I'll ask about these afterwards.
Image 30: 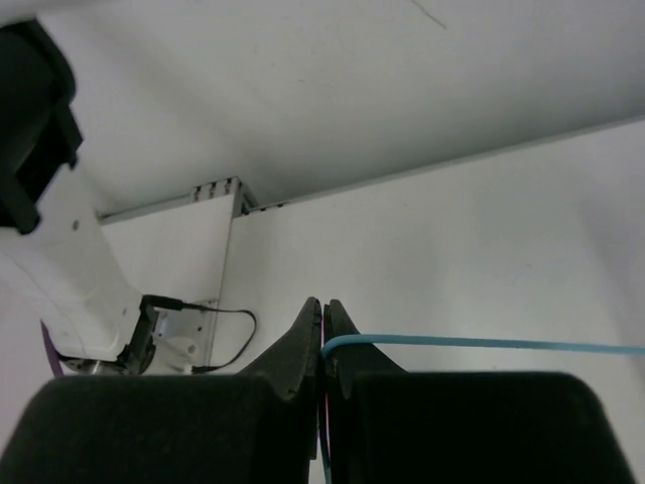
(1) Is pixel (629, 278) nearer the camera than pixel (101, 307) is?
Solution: no
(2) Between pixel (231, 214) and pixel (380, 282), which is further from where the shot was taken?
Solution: pixel (231, 214)
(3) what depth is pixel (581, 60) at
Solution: roughly 54.0 cm
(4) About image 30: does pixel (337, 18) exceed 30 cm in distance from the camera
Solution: yes
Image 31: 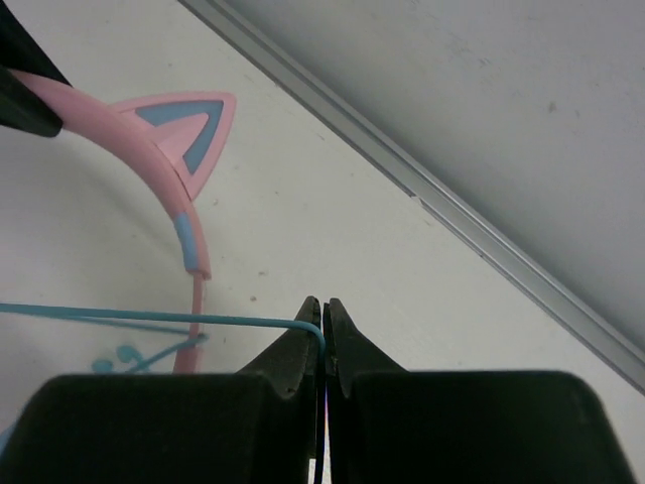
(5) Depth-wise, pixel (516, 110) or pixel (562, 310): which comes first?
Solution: pixel (516, 110)
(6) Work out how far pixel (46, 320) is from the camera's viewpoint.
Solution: roughly 33.8 cm
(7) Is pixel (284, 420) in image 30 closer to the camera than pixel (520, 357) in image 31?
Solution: yes
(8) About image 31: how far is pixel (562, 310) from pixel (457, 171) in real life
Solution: roughly 20.7 cm
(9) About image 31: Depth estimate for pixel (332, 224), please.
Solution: roughly 42.6 cm
